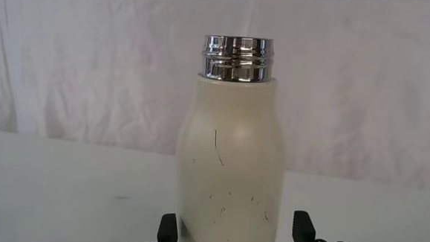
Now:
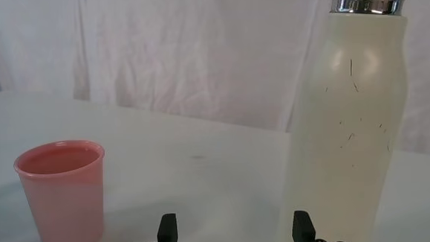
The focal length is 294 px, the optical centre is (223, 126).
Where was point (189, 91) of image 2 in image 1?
[124, 119]
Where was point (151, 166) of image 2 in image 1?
[67, 212]
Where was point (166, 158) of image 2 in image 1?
[86, 201]
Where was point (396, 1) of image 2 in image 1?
[262, 67]
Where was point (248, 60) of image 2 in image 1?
[183, 88]
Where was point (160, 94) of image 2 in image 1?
[94, 123]
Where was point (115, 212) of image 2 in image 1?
out of view
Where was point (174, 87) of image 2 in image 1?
[109, 115]
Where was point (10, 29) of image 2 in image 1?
out of view
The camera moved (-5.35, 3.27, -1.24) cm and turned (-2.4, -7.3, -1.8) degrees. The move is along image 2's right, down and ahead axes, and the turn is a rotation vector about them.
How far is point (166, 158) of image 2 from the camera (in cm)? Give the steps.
In image 1: (86, 201)
Lens distortion: small
Without the rotation = (86, 201) rotated by (2.4, 7.3, 1.8) degrees = (128, 181)
Parallax in x = 128 − 166 = -38 px
Pixels from centre = 128 − 223 = -95 px
Depth = (focal length × move right − pixels from centre × move ahead) / parallax = (294 × (-5.35) − (-95) × (-1.24)) / (-38) = (-1572.9 − 117.8) / (-38) = -1690.7 / (-38) = 44.5 cm
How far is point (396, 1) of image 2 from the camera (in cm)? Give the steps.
In image 1: (262, 67)
Lens distortion: small
Without the rotation = (262, 67) rotated by (2.4, 7.3, 1.8) degrees = (304, 54)
Parallax in x = 304 − 396 = -92 px
Pixels from centre = 304 − 223 = 81 px
Depth = (focal length × move right − pixels from centre × move ahead) / parallax = (294 × (-5.35) − 81 × (-1.24)) / (-92) = (-1572.9 − (-100.44)) / (-92) = -1472.46 / (-92) = 16.0 cm
